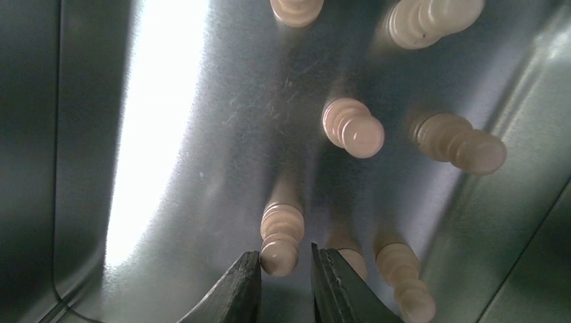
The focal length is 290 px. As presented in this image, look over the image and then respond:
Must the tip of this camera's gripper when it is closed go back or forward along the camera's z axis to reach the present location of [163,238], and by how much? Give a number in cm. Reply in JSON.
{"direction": "forward", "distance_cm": 2.1}

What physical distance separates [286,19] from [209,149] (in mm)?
50

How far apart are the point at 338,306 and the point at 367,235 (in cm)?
5.5

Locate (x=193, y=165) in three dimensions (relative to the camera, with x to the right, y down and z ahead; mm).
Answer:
(-34, 0, 106)

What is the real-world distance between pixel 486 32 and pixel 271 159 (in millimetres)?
80

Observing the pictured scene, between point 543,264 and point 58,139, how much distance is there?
18.9 cm

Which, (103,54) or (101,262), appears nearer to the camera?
(103,54)

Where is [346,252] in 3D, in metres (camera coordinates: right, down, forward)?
(0.023, 0.034, 0.112)

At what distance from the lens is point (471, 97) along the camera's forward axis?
95 mm

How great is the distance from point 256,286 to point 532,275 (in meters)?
0.11

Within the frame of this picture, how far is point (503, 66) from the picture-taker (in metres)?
0.09

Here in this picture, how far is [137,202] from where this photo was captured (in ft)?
0.36

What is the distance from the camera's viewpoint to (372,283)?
0.12 m

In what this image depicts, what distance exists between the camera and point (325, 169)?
10.5 centimetres

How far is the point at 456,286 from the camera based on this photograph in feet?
0.39

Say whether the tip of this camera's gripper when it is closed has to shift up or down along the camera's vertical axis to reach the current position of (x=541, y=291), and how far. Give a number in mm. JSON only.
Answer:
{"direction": "down", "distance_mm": 18}

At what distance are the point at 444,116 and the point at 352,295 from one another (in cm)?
6.4

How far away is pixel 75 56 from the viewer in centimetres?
9.4

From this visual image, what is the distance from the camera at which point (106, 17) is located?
0.297ft

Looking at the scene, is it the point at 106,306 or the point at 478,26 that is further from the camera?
the point at 106,306

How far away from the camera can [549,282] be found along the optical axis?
4.54 inches

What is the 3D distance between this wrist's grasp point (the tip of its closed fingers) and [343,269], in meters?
0.02

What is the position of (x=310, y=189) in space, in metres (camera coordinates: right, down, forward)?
(0.009, 0.009, 0.107)

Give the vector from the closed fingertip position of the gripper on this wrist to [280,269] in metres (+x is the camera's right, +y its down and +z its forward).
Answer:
(-0.004, -0.002, -0.009)

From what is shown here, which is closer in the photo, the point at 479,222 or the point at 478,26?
the point at 478,26
